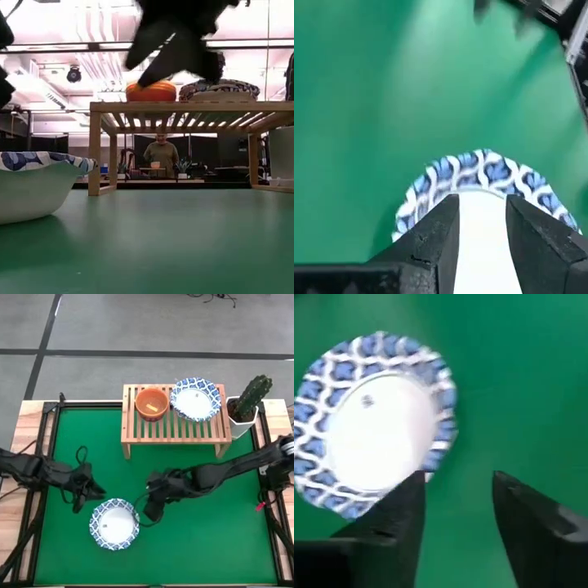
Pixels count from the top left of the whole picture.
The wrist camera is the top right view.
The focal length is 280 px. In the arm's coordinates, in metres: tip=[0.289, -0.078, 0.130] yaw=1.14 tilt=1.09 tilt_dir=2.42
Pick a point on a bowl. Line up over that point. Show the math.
Bowl: at (476, 175)
Where the gripper would land: (384, 283)
Gap right in the picture ≈ 0.062 m
Gap up in the picture ≈ 0.093 m
Picture right, in the arm's axes = (cos(yaw), sin(yaw)) = (cos(1.14), sin(1.14)) = (0.418, 0.909)
Picture up, in the arm's axes = (-sin(yaw), cos(yaw)) = (-0.909, 0.418)
Move = gap right × picture right + gap up × picture up = 0.062 × (0.418, 0.909) + 0.093 × (-0.909, 0.418) = (-0.059, 0.095) m
Goal = tip + move = (0.289, -0.078) + (-0.059, 0.095) = (0.230, 0.017) m
Length of the move = √((-0.059)² + 0.095²) = 0.112 m
Lined up before the move (within 0.02 m)? 0.112 ≥ 0.02, so no
